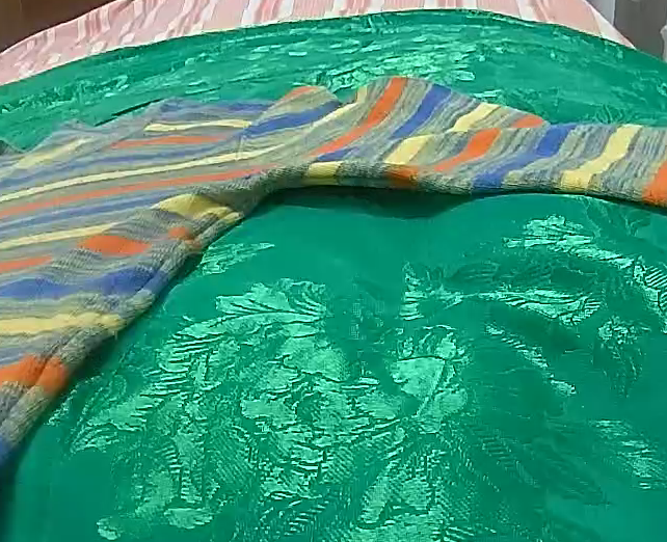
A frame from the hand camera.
Work out how far point (52, 125) is from the camera's viewpoint.
[A] 55.7 centimeters
[B] 86.7 centimeters
-> A
Based on this photo, what's the distance between point (249, 364) and point (433, 163)?
[A] 3.1 centimeters
[B] 13.3 centimeters
[C] 6.4 centimeters
[D] 27.7 centimeters
-> B
Depth estimate for point (433, 163), please.
[A] 41.6 centimeters
[B] 25.5 centimeters
[C] 67.8 centimeters
[D] 15.7 centimeters
-> B
From where the camera stands, is point (329, 234) or point (20, 3) closer?
[A] point (20, 3)
[B] point (329, 234)
-> B
Depth to point (249, 364), please.
[A] 31.1 centimeters
[B] 15.6 centimeters
-> B
